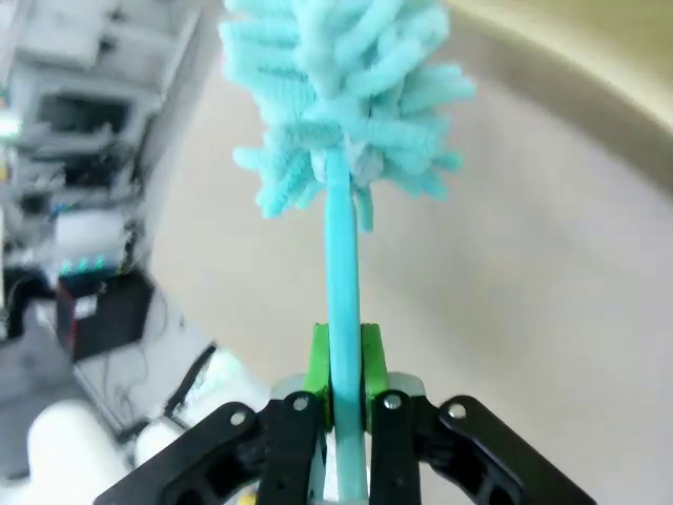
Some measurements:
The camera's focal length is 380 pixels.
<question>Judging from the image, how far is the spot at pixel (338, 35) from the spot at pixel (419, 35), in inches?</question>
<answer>1 inch</answer>
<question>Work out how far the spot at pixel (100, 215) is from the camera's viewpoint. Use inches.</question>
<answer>72 inches</answer>
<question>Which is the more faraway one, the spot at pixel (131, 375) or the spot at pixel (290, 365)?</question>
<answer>the spot at pixel (131, 375)</answer>
